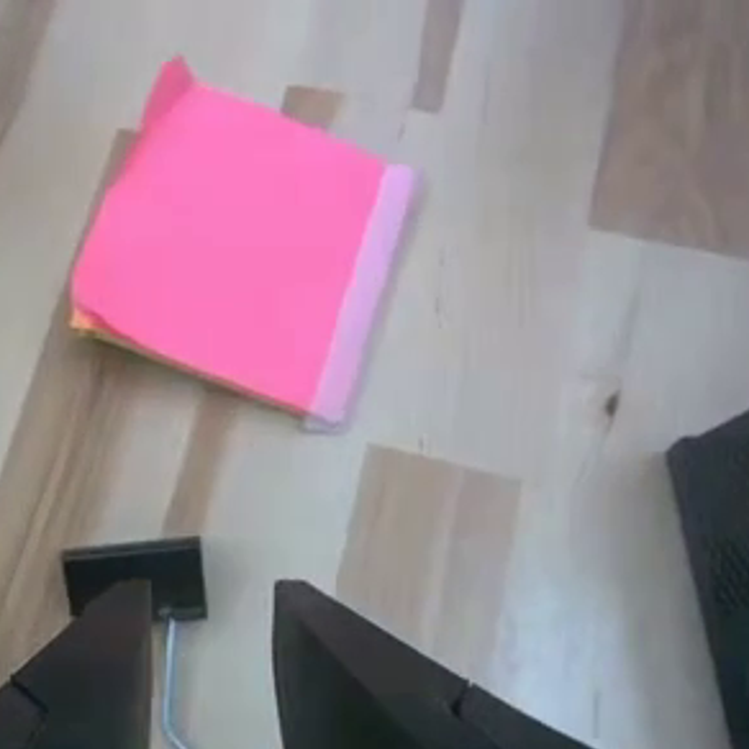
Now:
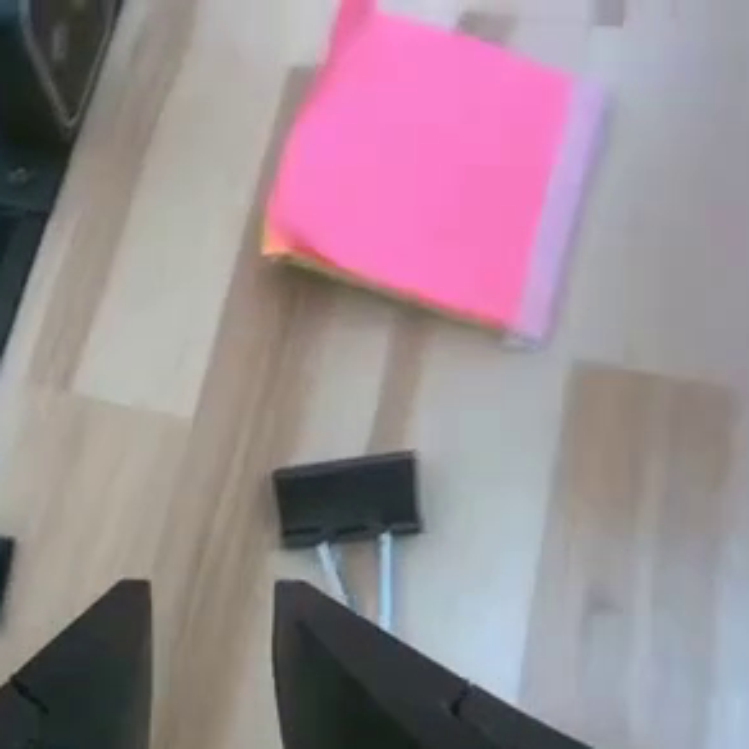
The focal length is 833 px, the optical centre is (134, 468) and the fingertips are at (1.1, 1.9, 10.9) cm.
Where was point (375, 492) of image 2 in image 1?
[166, 576]
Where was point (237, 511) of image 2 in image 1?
[29, 591]
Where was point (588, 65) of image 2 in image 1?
[403, 148]
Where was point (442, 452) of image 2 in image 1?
[234, 537]
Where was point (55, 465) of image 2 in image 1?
out of view
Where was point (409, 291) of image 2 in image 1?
[210, 373]
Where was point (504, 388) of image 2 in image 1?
[302, 471]
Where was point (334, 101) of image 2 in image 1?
[148, 170]
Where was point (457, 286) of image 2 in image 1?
[257, 370]
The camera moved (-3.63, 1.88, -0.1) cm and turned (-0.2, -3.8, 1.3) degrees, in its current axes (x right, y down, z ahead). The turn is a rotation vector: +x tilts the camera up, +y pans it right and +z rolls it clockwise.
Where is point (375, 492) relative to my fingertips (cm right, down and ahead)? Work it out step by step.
In image 1: (166, 576)
Lens distortion: small
Without the rotation = (166, 576) rotated by (0.2, 3.8, -1.3) degrees = (224, 572)
Disparity in x = 224 - 375 = -151 px
Pixels from centre = 224 - 134 = 90 px
Depth = (focal length * move right - pixels from centre * move ahead) / disparity = (833 * (-3.63) - 90 * (-0.1)) / (-151) = (-3023.79 - (-9)) / (-151) = -3014.79 / (-151) = 20.0 cm
Right of the camera = (x - centre x) * depth / focal length = (375 - 134) * 20.0 / 833 = 5.8 cm
Down from the camera = (y - centre y) * depth / focal length = (492 - 468) * 20.0 / 833 = 0.6 cm
Offset = (right, down, depth) - fingertips = (5.8, 0.6, 20.0) - (1.1, 1.9, 10.9) = (4.7, -1.3, 9.1) cm
Between the fingers? no
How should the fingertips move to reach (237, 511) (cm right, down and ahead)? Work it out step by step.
In image 1: (29, 591)
Lens distortion: small
Without the rotation = (29, 591) rotated by (0.2, 3.8, -1.3) degrees = (88, 589)
Disparity in x = 88 - 237 = -149 px
Pixels from centre = 88 - 134 = -46 px
Depth = (focal length * move right - pixels from centre * move ahead) / disparity = (833 * (-3.63) - (-46) * (-0.1)) / (-149) = (-3023.79 - 4.6) / (-149) = -3028.39 / (-149) = 20.3 cm
Right of the camera = (x - centre x) * depth / focal length = (237 - 134) * 20.3 / 833 = 2.5 cm
Down from the camera = (y - centre y) * depth / focal length = (511 - 468) * 20.3 / 833 = 1.0 cm
Offset = (right, down, depth) - fingertips = (2.5, 1.0, 20.3) - (1.1, 1.9, 10.9) = (1.4, -0.9, 9.4) cm
Between the fingers? no
